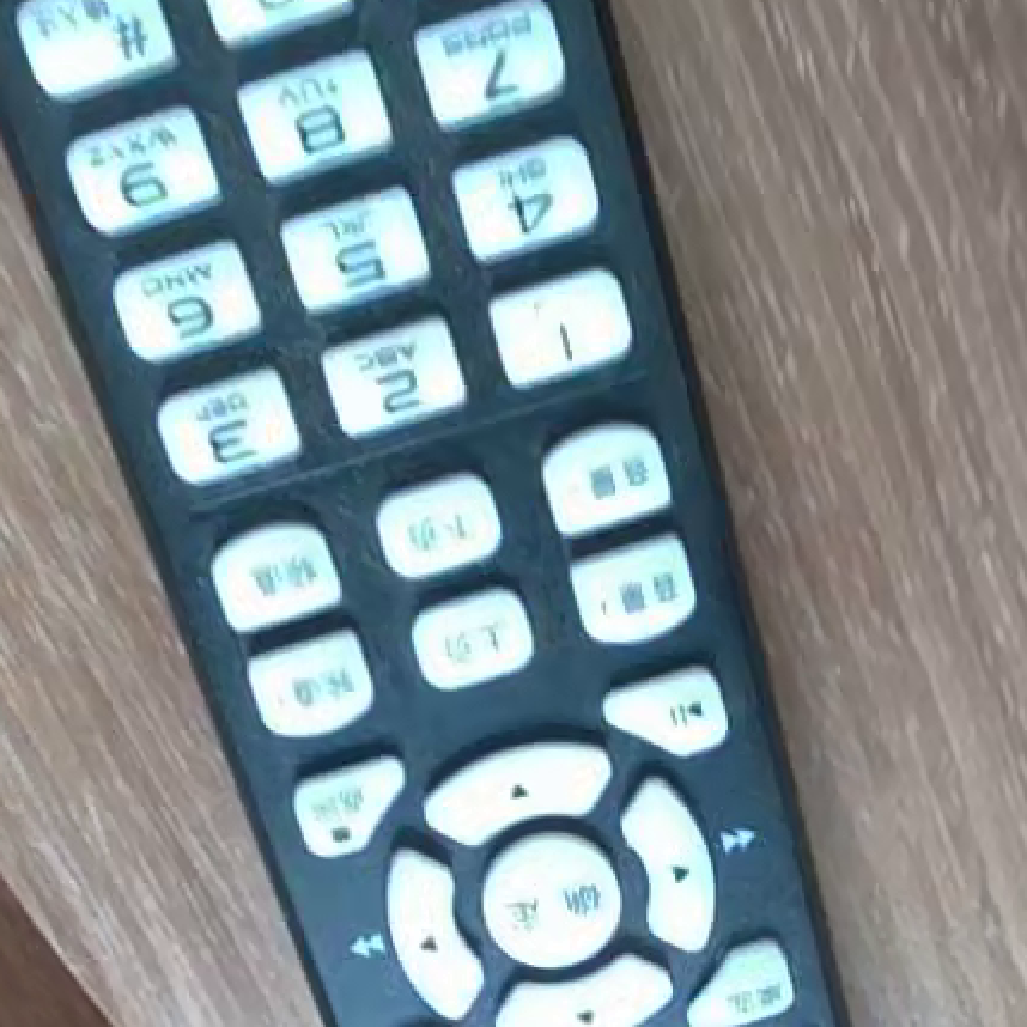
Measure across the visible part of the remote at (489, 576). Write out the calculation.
True size ≈ 5.1 cm
Edge pixels: (203, 680), (721, 494)
Apparent size = √((721 - 203)² + (680 - 494)²) = 550 px
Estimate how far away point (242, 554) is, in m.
0.142
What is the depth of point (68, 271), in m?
0.136
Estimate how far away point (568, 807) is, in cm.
14.8
